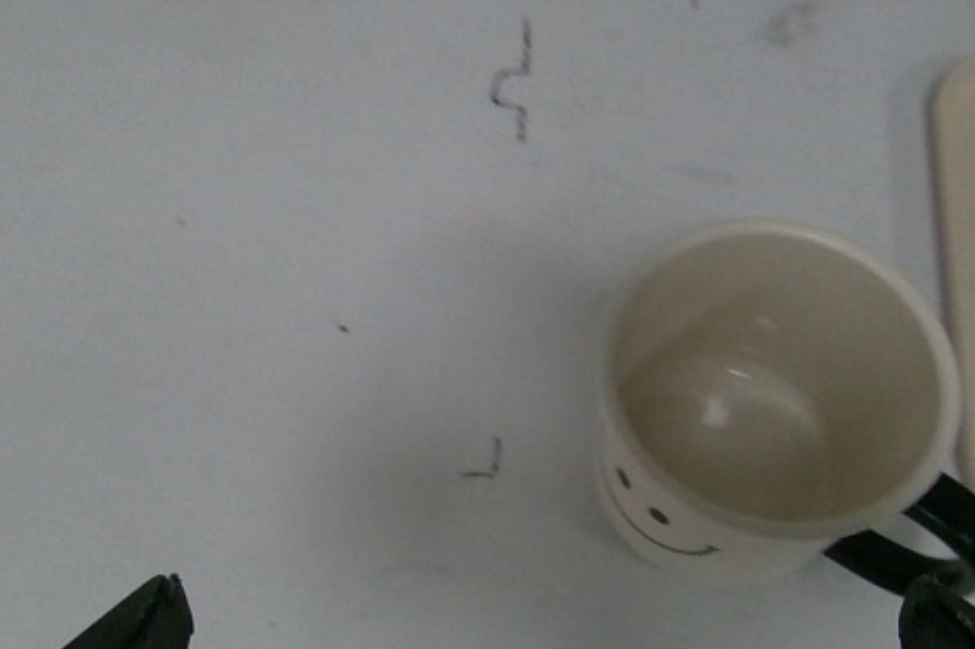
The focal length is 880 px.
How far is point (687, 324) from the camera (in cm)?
29.0
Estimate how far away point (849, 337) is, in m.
0.27
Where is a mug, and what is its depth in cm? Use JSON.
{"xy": [781, 374], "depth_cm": 31.3}
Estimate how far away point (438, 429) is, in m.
0.32
